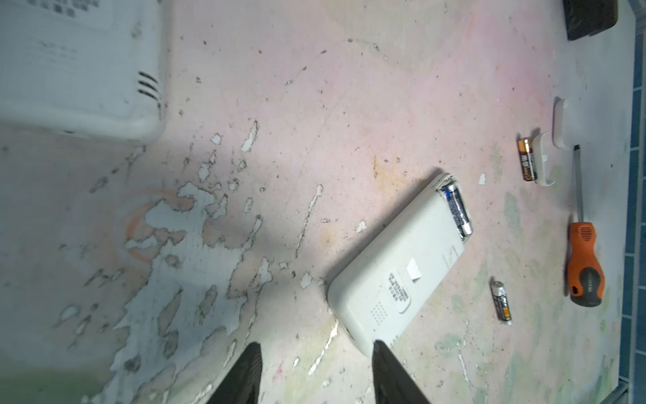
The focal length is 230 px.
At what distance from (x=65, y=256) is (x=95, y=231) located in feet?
0.04

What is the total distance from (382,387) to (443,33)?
0.23 m

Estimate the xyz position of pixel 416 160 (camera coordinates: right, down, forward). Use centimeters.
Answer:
(7.7, -4.2, 17.0)

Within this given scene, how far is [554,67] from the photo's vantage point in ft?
0.92

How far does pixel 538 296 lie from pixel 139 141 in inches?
15.89

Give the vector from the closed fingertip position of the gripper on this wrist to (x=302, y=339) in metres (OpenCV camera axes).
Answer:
(-0.006, 0.012, 0.035)

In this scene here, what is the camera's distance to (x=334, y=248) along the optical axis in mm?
139

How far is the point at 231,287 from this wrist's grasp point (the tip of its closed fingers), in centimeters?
4.8

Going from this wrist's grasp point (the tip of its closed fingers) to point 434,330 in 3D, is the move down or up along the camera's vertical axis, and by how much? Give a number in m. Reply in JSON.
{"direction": "down", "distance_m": 0.032}

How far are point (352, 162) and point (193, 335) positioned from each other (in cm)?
12.1

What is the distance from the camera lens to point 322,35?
131 millimetres

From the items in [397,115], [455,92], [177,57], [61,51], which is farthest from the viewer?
[455,92]

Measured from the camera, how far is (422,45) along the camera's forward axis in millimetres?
170

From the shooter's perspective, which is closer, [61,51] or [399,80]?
[61,51]

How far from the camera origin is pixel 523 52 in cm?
24.2

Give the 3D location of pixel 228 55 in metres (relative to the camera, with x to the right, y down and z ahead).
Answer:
(-0.041, -0.074, 0.108)

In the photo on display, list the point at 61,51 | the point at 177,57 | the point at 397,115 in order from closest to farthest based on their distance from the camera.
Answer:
the point at 61,51 < the point at 177,57 < the point at 397,115

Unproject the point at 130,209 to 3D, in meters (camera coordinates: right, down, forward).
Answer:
(-0.075, -0.005, 0.093)

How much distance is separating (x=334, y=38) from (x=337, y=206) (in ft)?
0.31

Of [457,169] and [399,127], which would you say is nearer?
[399,127]

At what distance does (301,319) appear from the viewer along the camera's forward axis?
0.13 m

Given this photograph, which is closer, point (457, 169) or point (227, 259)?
point (227, 259)

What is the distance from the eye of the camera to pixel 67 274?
3.32 inches

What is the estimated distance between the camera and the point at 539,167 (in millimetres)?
257

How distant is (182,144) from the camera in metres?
0.10

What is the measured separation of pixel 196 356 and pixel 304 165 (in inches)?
4.05

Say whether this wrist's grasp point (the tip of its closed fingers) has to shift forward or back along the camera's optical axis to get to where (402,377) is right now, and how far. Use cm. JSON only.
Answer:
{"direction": "back", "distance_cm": 2.2}
